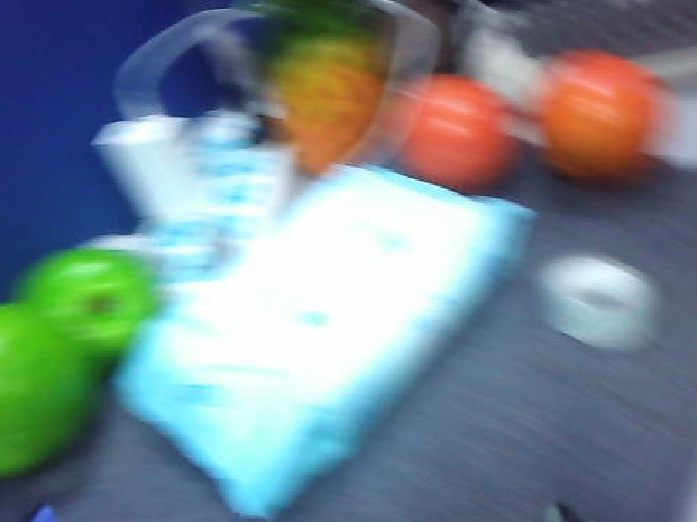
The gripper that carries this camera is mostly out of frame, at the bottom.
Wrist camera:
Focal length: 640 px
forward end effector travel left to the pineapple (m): 0.416
